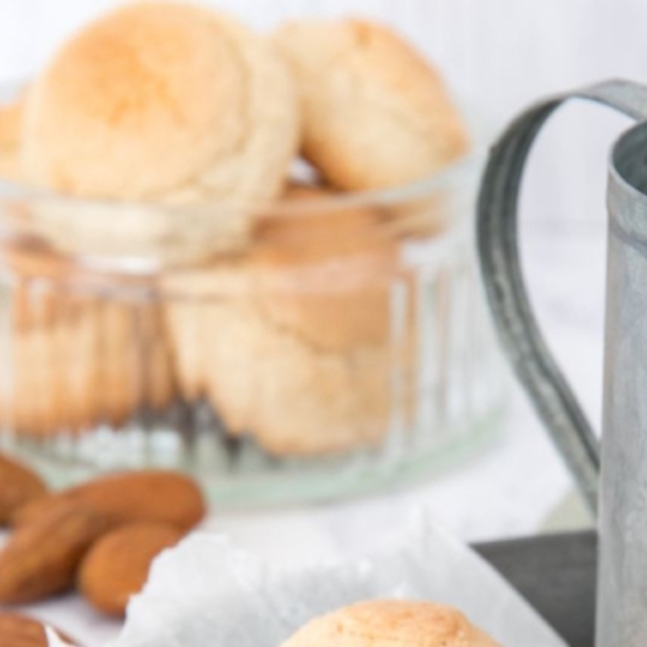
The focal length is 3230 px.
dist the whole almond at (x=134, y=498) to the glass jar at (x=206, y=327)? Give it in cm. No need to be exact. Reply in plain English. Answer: ~3 cm
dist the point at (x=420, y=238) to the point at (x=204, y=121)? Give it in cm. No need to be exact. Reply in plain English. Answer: ~4 cm
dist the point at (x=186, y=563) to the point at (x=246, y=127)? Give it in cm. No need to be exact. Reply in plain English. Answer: ~10 cm
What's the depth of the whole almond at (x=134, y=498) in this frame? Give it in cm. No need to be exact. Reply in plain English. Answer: Approximately 48 cm.
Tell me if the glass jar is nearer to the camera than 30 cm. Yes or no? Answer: no
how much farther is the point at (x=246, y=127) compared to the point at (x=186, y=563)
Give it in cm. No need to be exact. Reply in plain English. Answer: Roughly 7 cm.
